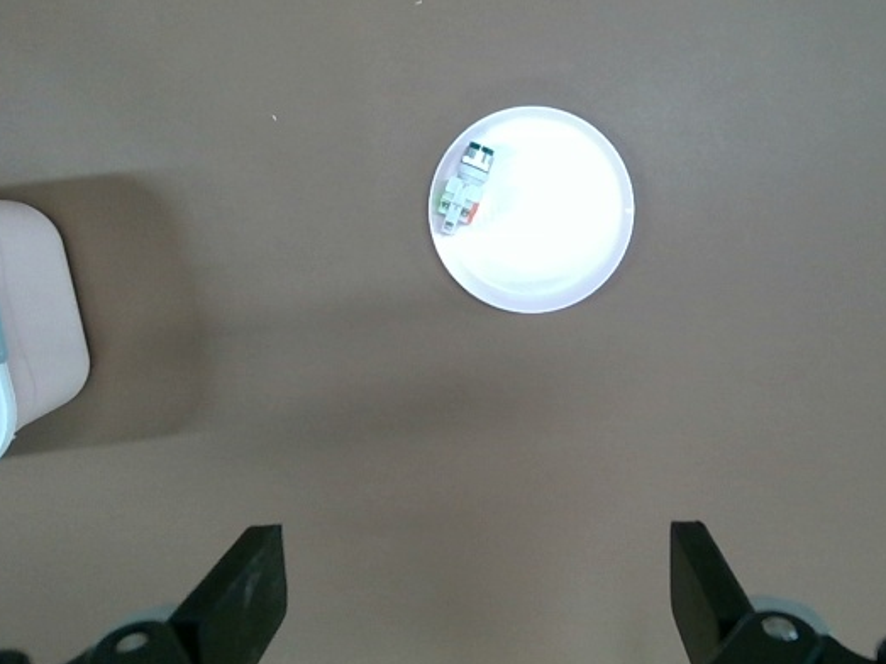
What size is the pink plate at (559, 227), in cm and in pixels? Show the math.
True size: about 18.6 cm
Edges: (531, 107), (531, 314)
Size in the image = 314 - 107 = 207 px
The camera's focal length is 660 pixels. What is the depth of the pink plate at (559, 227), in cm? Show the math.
Depth = focal length * true size / size in the image = 660 * 18.6 / 207 = 59.3 cm
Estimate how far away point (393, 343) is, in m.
0.625
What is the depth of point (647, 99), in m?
0.588
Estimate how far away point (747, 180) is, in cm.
59.6
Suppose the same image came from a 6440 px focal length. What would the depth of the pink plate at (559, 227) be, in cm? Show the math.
Depth = focal length * true size / size in the image = 6440 * 18.6 / 207 = 578.7 cm
